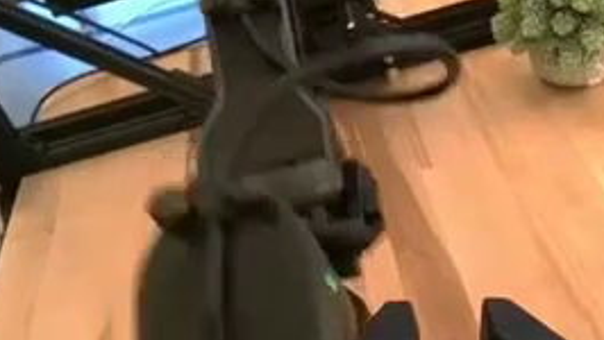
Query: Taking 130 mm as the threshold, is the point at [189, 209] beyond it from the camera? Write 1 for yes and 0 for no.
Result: 1
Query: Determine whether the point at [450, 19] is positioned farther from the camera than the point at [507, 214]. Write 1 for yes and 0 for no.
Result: 1
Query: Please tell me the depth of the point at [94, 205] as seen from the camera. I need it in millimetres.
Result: approx. 747 mm
